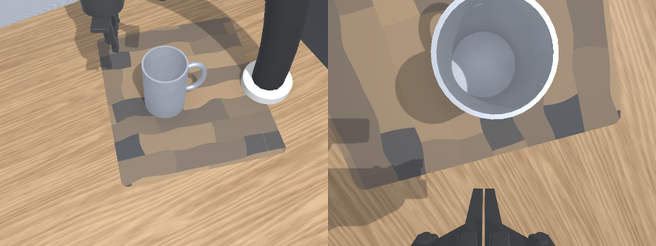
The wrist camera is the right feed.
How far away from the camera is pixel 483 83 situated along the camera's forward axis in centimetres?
22.2

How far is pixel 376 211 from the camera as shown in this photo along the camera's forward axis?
245 mm

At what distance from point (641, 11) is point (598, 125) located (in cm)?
13.0

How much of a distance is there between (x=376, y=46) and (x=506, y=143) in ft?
0.564

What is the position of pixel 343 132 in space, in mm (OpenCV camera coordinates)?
(-159, 10, 221)

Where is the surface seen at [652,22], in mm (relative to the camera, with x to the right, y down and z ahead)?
(175, -110, 231)

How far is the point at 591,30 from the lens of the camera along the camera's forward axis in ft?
0.742

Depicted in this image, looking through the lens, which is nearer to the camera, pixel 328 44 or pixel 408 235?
pixel 328 44

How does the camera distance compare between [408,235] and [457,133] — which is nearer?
[457,133]

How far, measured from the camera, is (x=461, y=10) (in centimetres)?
12.3

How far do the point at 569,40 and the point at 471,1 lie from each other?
146mm

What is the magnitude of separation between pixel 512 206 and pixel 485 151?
0.263ft

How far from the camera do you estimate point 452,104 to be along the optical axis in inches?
8.95

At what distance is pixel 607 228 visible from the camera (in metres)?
0.285

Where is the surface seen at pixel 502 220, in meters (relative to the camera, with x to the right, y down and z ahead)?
(0.014, 0.122, 0.266)

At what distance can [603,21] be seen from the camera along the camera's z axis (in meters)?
0.225

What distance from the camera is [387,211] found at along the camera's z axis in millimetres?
247

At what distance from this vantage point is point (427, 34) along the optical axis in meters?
0.209

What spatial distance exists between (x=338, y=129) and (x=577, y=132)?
0.267 m

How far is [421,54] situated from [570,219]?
0.879 ft
